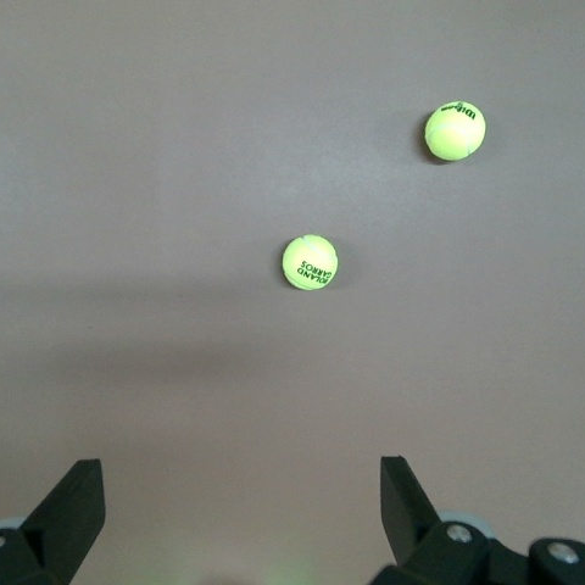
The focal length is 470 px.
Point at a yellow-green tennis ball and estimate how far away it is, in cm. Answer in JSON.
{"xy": [456, 124], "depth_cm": 55.6}
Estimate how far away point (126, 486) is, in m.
0.68
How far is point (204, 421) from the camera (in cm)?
66.1
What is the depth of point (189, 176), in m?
0.61
